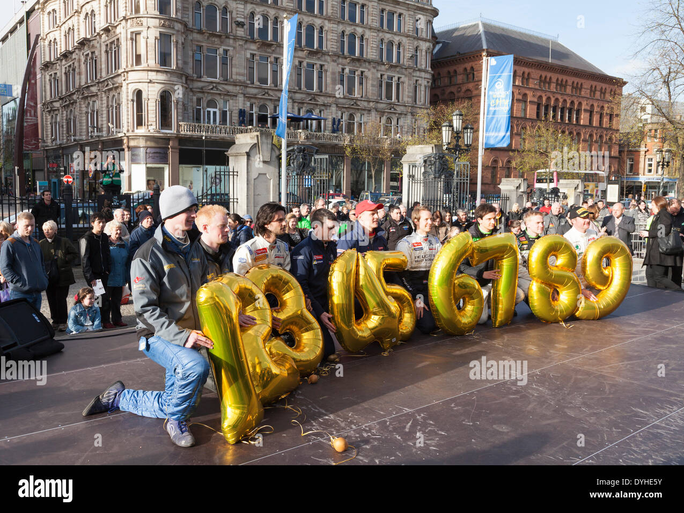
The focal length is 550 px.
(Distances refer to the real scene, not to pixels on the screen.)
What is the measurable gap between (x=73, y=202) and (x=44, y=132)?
5315 centimetres

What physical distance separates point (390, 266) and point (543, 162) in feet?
176

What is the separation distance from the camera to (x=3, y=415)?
485 cm

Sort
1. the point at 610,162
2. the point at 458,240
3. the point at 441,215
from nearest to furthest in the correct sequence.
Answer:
the point at 458,240, the point at 441,215, the point at 610,162

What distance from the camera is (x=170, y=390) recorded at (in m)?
4.46

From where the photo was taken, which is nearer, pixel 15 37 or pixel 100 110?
pixel 100 110

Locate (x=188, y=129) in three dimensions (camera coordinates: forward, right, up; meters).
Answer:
(41.27, -11.56, 9.57)

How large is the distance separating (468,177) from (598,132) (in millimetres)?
61143

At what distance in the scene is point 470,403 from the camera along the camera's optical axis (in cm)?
518

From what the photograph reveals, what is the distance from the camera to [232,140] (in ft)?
143

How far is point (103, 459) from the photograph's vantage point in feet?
13.3

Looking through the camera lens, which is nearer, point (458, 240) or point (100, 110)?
point (458, 240)

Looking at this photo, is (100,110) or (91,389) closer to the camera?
(91,389)

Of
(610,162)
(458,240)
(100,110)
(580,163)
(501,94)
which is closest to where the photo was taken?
(458,240)

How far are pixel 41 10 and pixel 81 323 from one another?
205 ft

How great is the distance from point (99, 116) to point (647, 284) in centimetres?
4506

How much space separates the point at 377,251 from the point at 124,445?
3.65 meters

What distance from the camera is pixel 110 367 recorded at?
610 centimetres

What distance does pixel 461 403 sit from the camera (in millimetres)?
5183

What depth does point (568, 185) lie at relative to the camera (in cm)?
2887

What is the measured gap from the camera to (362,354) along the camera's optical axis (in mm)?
6720

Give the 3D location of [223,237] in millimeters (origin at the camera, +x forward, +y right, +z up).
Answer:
(5012, -1081, 173)

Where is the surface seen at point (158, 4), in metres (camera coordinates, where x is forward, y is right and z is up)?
(39.99, -13.35, 18.33)
